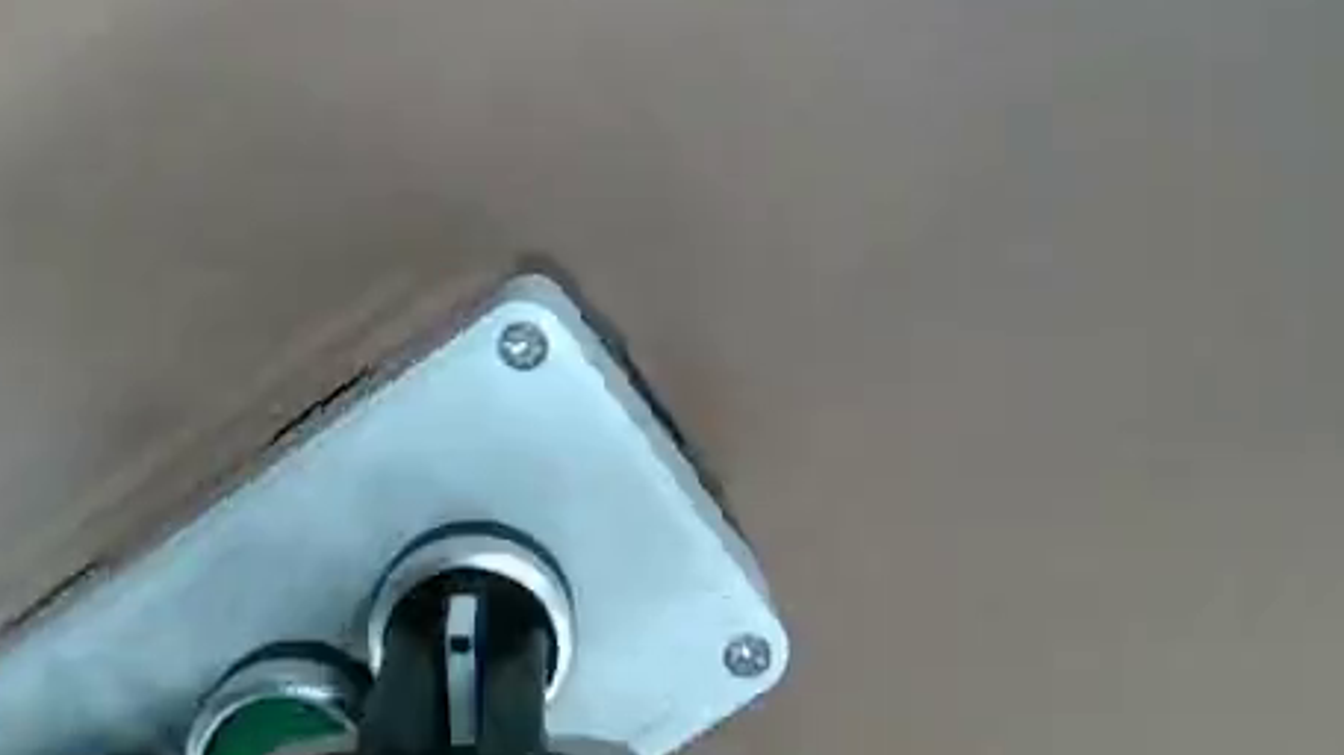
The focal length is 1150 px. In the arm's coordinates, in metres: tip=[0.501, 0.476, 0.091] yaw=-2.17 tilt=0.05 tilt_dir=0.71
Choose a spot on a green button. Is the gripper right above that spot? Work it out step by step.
Green button: pixel (275, 721)
Where the gripper would land: (516, 499)
Error right in the image ≈ -0.029 m
Error up in the image ≈ -0.008 m
Image right, in the arm's axes = (cos(yaw), sin(yaw)) = (cos(-2.17), sin(-2.17)) = (-0.564, -0.826)
Image up, in the arm's axes = (-sin(yaw), cos(yaw)) = (0.826, -0.564)
Move = error right * image right + error up * image up = -0.029 * (-0.564, -0.826) + (-0.008) * (0.826, -0.564) = (0.010, 0.028) m
Target = tip + move = (0.501, 0.476) + (0.010, 0.028) = (0.511, 0.504) m
Length of the move = sqrt(0.010^2 + 0.028^2) = 0.030 m
Lined up (within 0.02 m)? 0.030 >= 0.02, so no
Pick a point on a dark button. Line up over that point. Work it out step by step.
Dark button: pixel (458, 597)
Where the gripper would land: (516, 499)
Error right in the image ≈ -0.003 m
Error up in the image ≈ 0.010 m, ignoring height (the point only appears below the landing spot because of the viewpoint)
Image right, in the arm's axes = (cos(yaw), sin(yaw)) = (cos(-2.17), sin(-2.17)) = (-0.564, -0.826)
Image up, in the arm's axes = (-sin(yaw), cos(yaw)) = (0.826, -0.564)
Move = error right * image right + error up * image up = -0.003 * (-0.564, -0.826) + 0.010 * (0.826, -0.564) = (0.010, -0.003) m
Target = tip + move = (0.501, 0.476) + (0.010, -0.003) = (0.511, 0.473) m
Length of the move = sqrt(0.010^2 + (-0.003)^2) = 0.010 m
Lined up before moving (within 0.02 m)? 0.010 < 0.02, so yes
